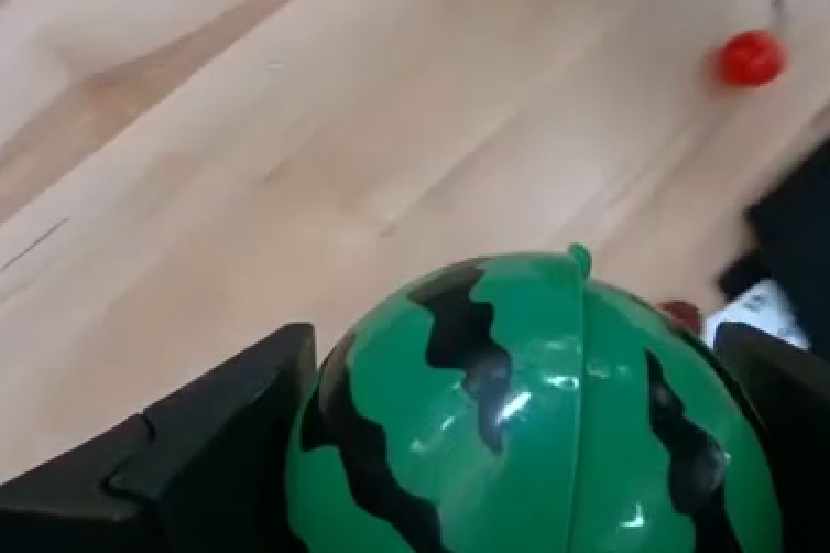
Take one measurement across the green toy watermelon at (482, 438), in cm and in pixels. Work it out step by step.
Physical span: about 5.2 cm
Edge pixels: (291, 438), (756, 438)
Span in pixels = 756 - 291 = 465 px
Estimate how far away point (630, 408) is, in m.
0.074
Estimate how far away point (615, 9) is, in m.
0.301
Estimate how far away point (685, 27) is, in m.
0.309
